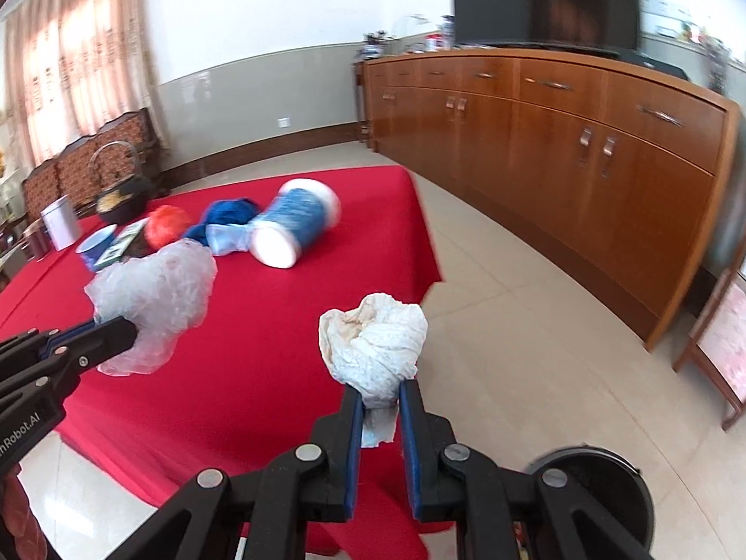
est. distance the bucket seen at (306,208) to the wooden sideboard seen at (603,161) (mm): 897
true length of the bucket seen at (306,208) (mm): 108
